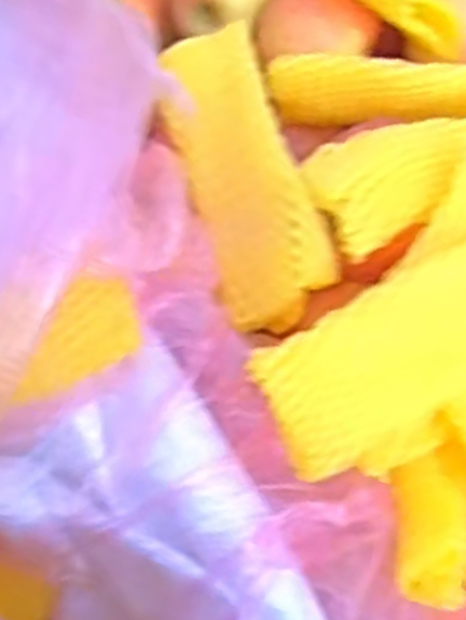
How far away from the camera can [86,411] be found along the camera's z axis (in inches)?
16.74

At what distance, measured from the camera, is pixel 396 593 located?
17.03 inches

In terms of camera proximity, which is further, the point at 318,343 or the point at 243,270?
the point at 243,270

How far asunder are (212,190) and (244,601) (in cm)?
20.1

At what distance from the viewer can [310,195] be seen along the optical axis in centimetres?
44.4

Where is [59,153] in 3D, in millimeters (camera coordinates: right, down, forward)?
(-65, -59, 334)

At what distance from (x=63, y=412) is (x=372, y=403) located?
0.462 ft

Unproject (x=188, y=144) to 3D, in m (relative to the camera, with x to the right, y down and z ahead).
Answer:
(-0.024, -0.088, 0.479)

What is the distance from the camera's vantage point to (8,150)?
326mm

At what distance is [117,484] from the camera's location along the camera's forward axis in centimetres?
42.0

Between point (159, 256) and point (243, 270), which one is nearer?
point (159, 256)

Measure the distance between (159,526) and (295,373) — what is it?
0.328ft

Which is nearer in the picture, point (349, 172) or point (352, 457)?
point (352, 457)

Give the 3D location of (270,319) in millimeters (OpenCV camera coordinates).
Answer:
(18, 5, 448)

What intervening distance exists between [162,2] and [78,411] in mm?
286

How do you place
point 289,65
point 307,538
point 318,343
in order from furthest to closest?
point 289,65 > point 307,538 > point 318,343

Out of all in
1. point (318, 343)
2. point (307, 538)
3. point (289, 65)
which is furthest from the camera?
point (289, 65)

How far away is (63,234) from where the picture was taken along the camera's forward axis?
34.4 cm

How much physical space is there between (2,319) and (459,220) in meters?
0.22

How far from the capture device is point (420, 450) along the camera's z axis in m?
0.45

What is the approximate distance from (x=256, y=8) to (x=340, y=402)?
0.902ft

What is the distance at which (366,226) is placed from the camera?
43.1 centimetres

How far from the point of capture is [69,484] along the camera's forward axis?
421mm
